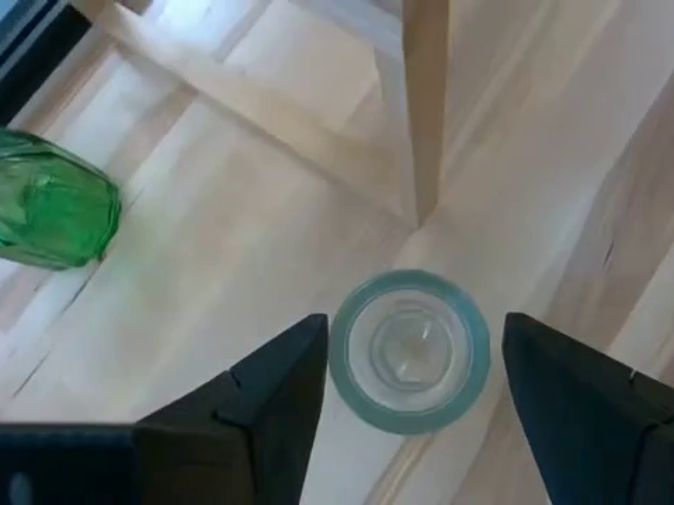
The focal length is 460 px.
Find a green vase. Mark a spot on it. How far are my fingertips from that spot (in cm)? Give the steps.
Where the fingertips would meet: pixel (422, 336), depth: about 11.0 cm
Green vase: pixel (27, 202), depth: about 21.9 cm
Forward = object depth - fingertip depth = 21.9 - 11.0 = 10.9 cm
Right of the fingertips: about -18.2 cm
Down from the fingertips: about -4.5 cm
Total distance = sqrt(forward^2 + right^2 + down^2) = sqrt(10.9^2 + (-18.2)^2 + (-4.5)^2) = 21.7 cm
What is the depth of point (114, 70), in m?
0.279
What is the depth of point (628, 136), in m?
0.237
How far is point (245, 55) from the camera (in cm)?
27.3
